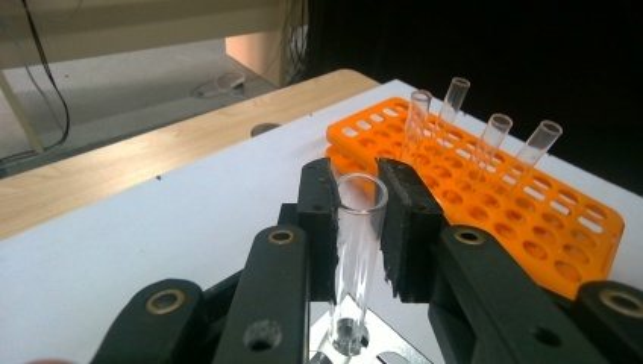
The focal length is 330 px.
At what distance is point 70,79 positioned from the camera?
169.4 cm

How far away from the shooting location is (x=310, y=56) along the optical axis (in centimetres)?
138.4

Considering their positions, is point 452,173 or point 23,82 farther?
point 23,82

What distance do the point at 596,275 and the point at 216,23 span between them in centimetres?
158.4

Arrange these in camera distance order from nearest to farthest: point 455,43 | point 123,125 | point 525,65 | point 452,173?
point 452,173, point 525,65, point 455,43, point 123,125

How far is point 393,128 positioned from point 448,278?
11.17 inches

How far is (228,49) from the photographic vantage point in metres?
2.093

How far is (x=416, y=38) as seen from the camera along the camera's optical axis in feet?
3.706

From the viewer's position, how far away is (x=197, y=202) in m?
0.290

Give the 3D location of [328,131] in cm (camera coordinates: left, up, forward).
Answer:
(-0.7, 4.9, 31.7)

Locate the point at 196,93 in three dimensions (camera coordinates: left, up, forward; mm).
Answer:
(663, 472, 1743)

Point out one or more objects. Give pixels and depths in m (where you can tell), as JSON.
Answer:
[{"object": "clear glass test tube", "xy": [357, 251]}, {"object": "metal rack", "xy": [395, 343], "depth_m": 0.147}]

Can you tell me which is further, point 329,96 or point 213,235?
point 329,96

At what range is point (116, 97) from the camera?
1617 millimetres

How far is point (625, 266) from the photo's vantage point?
0.978 ft

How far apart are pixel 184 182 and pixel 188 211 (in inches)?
1.47

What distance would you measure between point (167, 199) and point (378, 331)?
21.8cm

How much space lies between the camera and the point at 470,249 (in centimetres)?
6.8
